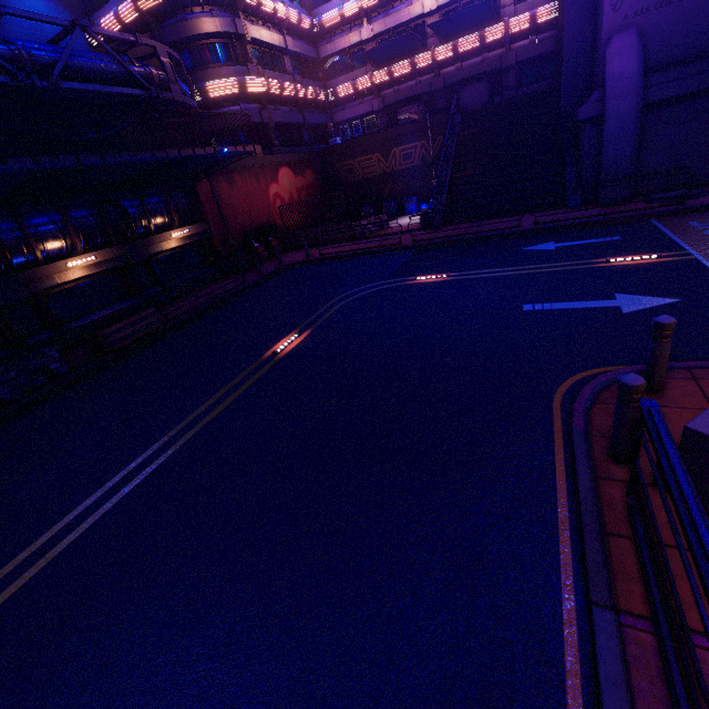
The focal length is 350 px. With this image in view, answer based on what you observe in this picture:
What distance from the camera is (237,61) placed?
2248 cm

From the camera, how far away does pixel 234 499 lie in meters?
5.09

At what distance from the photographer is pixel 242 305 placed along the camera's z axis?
1481cm

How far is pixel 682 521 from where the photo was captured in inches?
83.6

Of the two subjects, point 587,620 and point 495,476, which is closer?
point 587,620

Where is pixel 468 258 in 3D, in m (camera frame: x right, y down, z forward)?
(4.32, -3.64, 13.48)

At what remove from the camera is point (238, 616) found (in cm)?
362

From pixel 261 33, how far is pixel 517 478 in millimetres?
31019

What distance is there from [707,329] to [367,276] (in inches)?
409

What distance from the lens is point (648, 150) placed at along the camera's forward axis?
14812 millimetres

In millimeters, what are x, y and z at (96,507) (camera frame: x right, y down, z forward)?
(-4050, 2413, 5574)

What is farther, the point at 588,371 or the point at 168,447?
the point at 168,447

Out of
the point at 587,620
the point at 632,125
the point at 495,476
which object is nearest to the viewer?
the point at 587,620

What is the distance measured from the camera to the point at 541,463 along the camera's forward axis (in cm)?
446

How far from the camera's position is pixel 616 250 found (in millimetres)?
10656

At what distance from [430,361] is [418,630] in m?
4.84

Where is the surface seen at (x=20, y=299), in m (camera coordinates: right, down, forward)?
(-11.92, -1.96, 12.66)

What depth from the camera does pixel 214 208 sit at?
20.0 m

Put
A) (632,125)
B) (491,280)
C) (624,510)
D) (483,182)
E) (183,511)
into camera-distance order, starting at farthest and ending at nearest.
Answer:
(483,182) > (632,125) > (491,280) > (183,511) > (624,510)

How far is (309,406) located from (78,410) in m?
6.57

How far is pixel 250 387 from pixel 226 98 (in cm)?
2295

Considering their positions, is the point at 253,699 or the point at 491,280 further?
the point at 491,280

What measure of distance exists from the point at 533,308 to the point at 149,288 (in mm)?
16927
